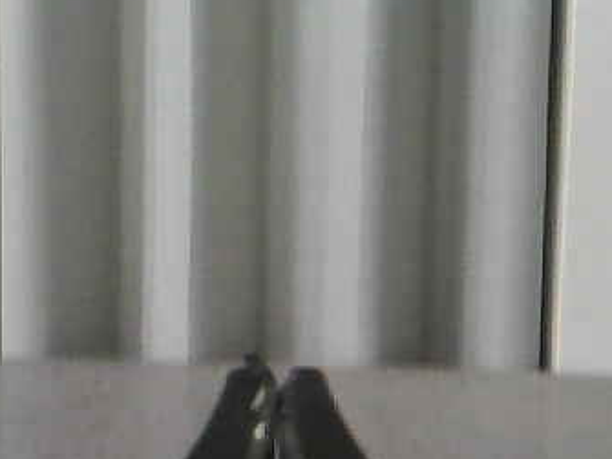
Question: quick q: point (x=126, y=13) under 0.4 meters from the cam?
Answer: No.

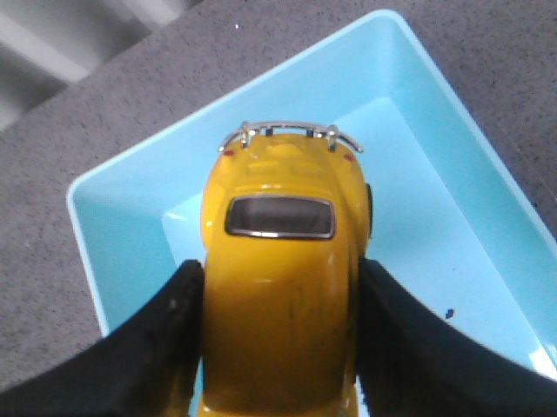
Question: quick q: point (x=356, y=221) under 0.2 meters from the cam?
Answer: Yes.

